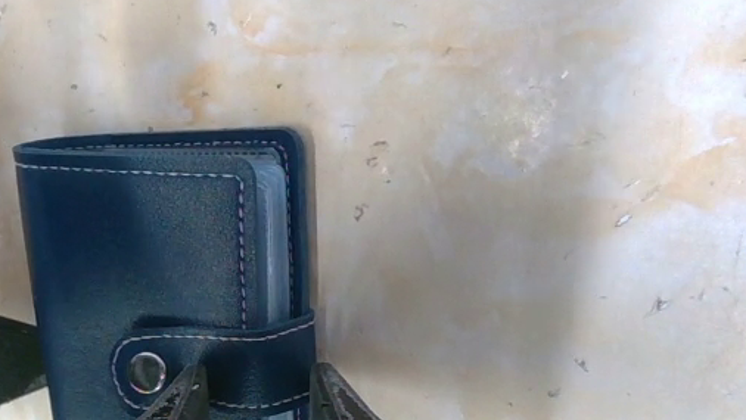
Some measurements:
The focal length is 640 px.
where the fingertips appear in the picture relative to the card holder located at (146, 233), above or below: below
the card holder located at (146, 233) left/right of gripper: left
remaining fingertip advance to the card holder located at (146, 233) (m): 0.02
